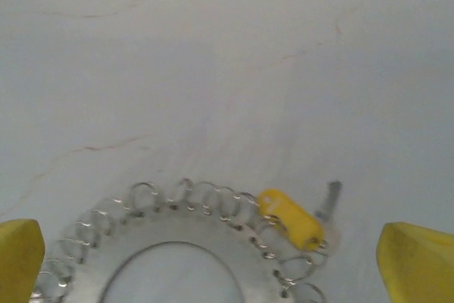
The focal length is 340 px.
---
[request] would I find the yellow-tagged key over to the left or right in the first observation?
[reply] Right.
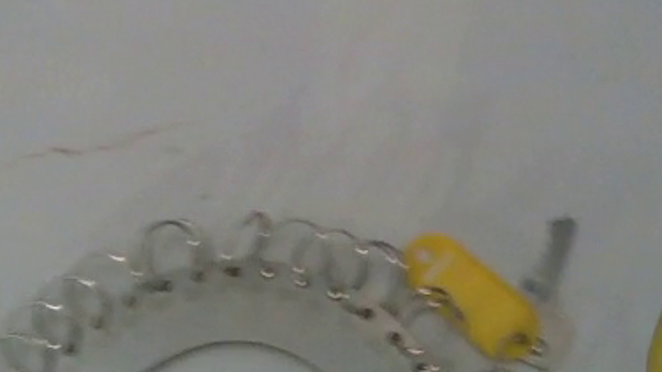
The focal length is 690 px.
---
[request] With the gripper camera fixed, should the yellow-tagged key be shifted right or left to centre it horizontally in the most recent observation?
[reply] Left.
